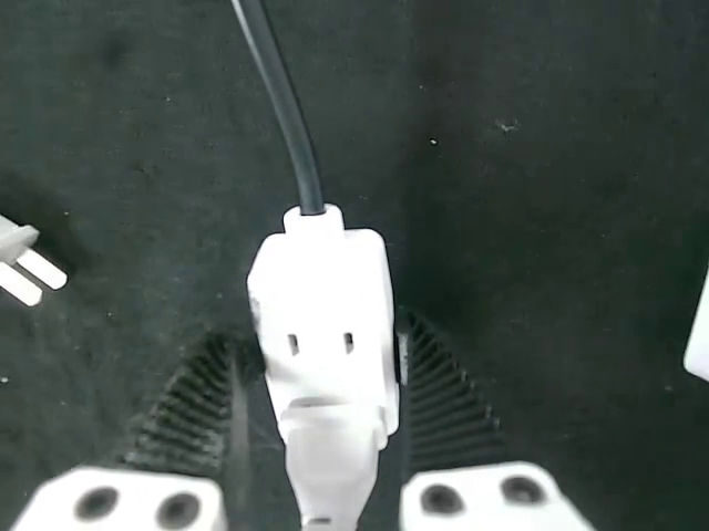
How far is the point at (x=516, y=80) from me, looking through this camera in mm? ~145 mm
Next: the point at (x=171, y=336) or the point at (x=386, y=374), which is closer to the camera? The point at (x=386, y=374)
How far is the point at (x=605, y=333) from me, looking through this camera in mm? ~156 mm
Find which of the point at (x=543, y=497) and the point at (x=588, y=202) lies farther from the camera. The point at (x=588, y=202)
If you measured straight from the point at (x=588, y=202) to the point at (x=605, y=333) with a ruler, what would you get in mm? ~41 mm
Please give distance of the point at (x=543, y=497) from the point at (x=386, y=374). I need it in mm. ~50 mm
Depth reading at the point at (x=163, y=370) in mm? ~168 mm
